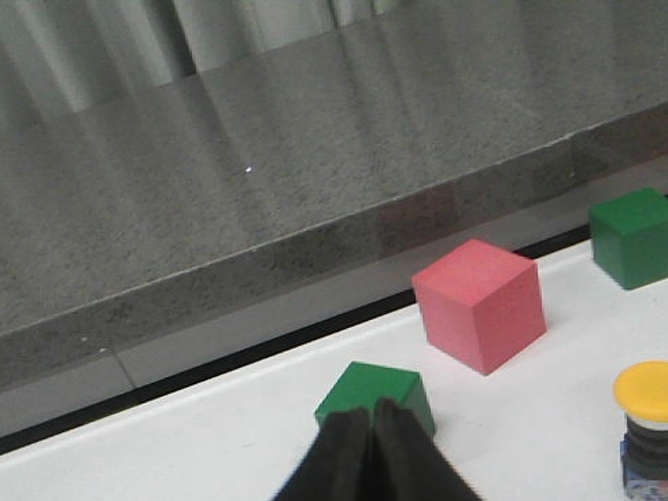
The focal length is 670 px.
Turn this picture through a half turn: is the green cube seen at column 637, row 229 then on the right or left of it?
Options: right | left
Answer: left
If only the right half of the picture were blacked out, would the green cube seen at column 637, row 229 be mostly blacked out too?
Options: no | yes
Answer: yes
